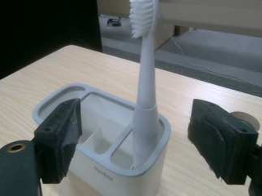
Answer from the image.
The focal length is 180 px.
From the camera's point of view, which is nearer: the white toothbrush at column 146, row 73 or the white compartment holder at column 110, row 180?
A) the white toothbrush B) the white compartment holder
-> A
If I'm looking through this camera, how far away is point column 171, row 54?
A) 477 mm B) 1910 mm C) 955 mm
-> B
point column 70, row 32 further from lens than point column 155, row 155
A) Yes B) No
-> A
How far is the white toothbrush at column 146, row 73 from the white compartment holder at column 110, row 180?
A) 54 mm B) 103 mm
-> B
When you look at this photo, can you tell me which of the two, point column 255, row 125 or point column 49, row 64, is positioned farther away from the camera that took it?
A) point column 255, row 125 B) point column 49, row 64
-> B
